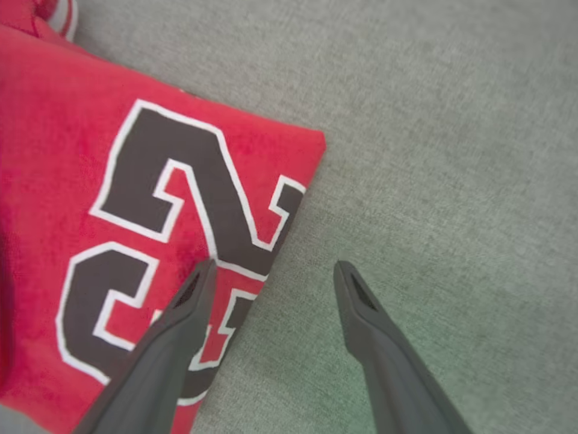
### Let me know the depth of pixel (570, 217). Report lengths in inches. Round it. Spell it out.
five inches

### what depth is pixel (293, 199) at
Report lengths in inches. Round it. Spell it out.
four inches

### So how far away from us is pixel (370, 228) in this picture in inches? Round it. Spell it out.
five inches

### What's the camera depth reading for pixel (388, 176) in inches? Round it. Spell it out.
five inches

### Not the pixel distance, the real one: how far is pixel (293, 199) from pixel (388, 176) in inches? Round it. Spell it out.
two inches

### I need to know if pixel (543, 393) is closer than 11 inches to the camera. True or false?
true

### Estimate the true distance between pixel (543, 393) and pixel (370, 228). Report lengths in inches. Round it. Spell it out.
four inches

